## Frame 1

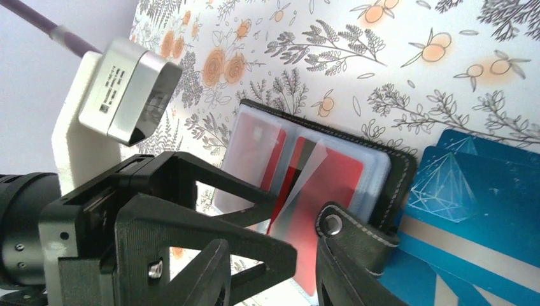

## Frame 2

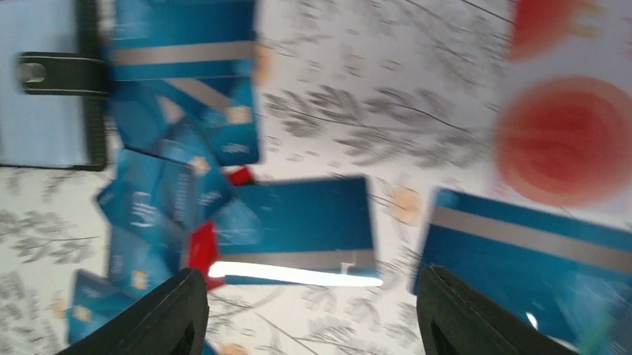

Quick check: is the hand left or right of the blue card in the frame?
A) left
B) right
B) right
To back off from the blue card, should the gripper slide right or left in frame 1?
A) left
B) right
A) left
